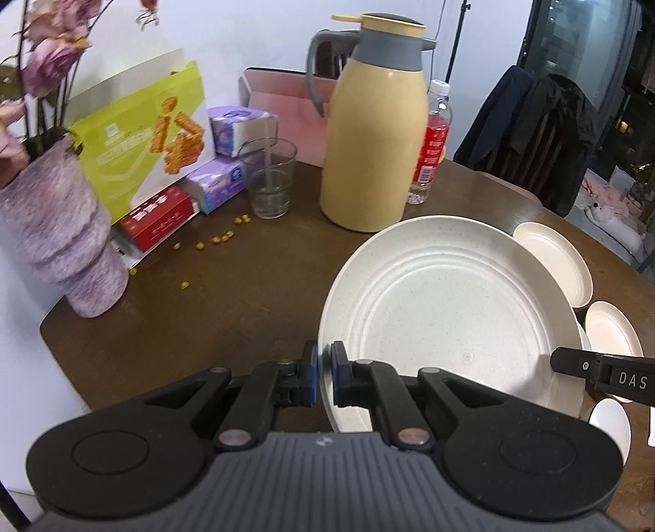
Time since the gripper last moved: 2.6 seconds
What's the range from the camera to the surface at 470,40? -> 1135 millimeters.
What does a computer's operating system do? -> An operating system manages the computer's hardware and lets programs run on it.
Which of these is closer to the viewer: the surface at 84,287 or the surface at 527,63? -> The surface at 84,287.
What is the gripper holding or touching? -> A large white plate
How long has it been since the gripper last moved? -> It has been 2.6 seconds since the gripper last moved.
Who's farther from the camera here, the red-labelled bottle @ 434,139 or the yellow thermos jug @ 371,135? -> The red-labelled bottle.
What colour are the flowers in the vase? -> The flowers are a dusty pink colour.
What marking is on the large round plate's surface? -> The large plate has faint concentric rings on its surface.
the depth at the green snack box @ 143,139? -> 337 millimeters.
